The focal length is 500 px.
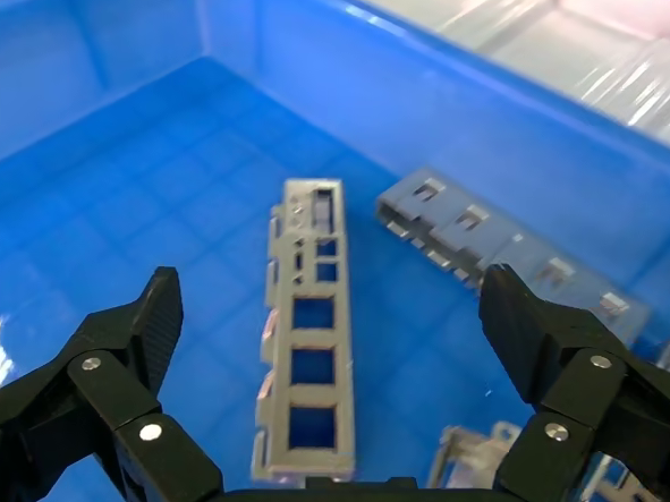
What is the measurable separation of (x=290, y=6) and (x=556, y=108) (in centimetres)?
14.2

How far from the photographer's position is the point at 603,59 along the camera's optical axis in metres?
0.358

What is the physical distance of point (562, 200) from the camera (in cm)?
21.1

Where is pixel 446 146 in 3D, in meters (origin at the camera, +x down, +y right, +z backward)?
(-0.049, 0.052, -0.238)

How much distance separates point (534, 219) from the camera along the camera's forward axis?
0.740 feet

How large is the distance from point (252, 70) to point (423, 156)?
0.126 m

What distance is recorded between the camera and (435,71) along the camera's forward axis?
21.9cm

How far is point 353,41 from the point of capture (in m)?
0.241

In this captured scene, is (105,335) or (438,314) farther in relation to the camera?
(438,314)

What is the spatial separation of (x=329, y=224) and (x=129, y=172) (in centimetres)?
11.6

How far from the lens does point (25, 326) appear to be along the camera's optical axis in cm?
19.9

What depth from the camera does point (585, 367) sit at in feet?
0.357

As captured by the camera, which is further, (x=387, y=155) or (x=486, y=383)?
(x=387, y=155)

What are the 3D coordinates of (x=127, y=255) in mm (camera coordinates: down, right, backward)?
(2, -97, -224)

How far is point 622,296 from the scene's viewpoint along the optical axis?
0.688 feet

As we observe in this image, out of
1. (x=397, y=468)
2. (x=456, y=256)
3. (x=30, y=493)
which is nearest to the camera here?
(x=30, y=493)

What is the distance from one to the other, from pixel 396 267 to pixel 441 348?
0.141 ft

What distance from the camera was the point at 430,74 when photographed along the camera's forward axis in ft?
0.729

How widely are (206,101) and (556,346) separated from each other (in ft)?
0.799

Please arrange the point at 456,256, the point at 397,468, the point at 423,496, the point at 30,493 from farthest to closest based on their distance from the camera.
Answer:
1. the point at 456,256
2. the point at 397,468
3. the point at 30,493
4. the point at 423,496

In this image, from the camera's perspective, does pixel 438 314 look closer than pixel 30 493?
No

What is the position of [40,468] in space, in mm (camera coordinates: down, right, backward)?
(45, -61, -97)

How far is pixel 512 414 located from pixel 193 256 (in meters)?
0.151
